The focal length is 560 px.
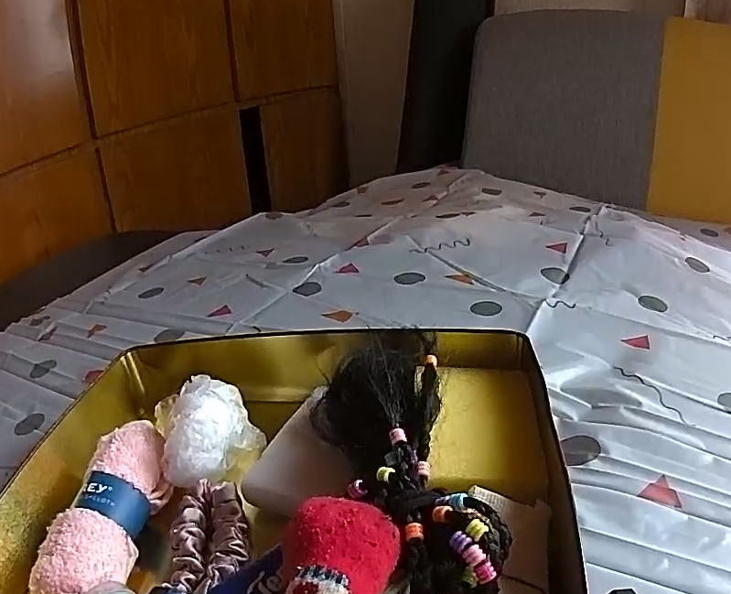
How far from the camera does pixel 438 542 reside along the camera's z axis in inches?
7.38

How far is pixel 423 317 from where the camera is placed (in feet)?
1.561

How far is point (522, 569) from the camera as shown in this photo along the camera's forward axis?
20.3 centimetres

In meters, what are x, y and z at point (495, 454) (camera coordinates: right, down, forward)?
(0.063, 0.075, 0.260)

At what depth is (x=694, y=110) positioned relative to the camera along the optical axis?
32.27 inches

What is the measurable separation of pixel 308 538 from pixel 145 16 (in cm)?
113.8

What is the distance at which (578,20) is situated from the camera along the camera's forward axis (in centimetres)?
94.2

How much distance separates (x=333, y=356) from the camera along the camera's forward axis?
1.186 feet

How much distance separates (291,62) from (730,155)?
1033mm

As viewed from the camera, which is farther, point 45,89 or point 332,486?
point 45,89

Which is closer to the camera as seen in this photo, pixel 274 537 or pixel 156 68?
pixel 274 537

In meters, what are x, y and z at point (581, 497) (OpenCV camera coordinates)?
(0.115, 0.102, 0.269)

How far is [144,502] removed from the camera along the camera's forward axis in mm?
265

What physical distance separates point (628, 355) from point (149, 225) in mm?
986

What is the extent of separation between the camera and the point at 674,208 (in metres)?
0.869

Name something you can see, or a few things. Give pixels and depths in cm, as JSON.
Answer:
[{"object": "gold metal tray", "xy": [565, 531], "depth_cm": 19.6}, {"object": "black beaded braid", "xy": [396, 439], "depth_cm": 23.9}, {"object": "white pouf", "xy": [209, 430], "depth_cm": 28.8}, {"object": "rolled pink towel", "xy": [94, 531], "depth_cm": 23.0}, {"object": "pink scrunchie", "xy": [209, 535], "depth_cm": 25.7}]

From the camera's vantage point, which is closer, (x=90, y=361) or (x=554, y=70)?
(x=90, y=361)

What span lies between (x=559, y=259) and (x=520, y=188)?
30.2cm
